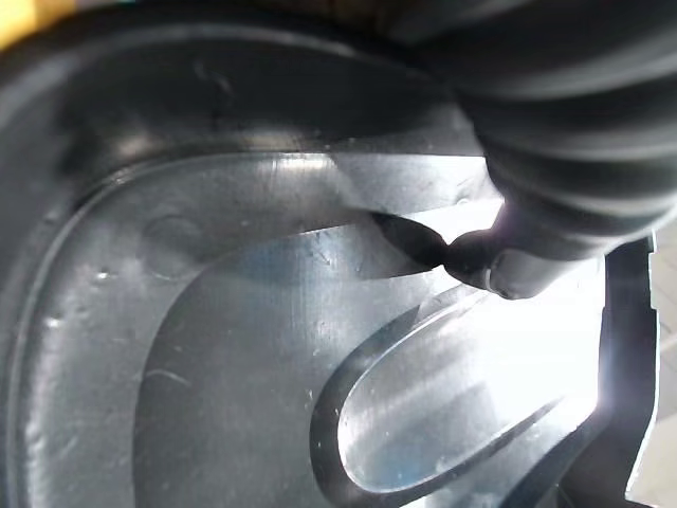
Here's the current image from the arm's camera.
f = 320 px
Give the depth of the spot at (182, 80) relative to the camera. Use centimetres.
About 5.5 centimetres
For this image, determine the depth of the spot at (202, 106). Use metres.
About 0.059 metres
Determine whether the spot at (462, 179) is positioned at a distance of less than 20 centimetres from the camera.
Yes
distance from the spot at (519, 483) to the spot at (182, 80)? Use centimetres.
About 19.7 centimetres
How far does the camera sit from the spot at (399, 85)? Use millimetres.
About 65 millimetres
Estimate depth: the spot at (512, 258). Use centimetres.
About 9.0 centimetres
